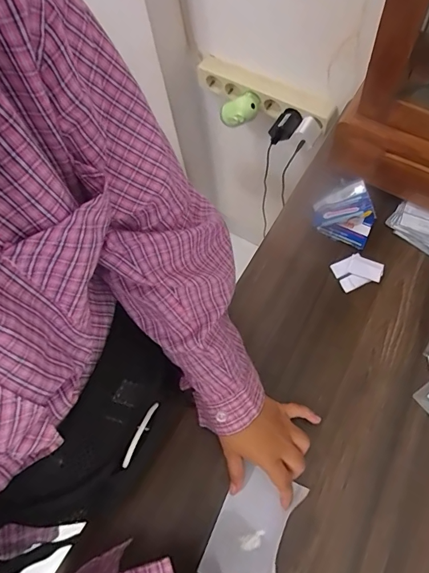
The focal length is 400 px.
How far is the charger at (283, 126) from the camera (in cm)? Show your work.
Endpoints: (297, 110), (271, 144)
True size ≈ 8.2 cm
Size in pixels = √((297 - 271)² + (144 - 110)²) = 43 px
Depth = focal length · true size / size in pixels = 400 · 8.2 / 43 = 76.3 cm
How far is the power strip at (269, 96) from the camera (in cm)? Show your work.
Endpoints: (197, 70), (331, 119)
True size ≈ 28.7 cm
Size in pixels = √((331 - 197)² + (119 - 70)²) = 143 px
Depth = focal length · true size / size in pixels = 400 · 28.7 / 143 = 80.3 cm
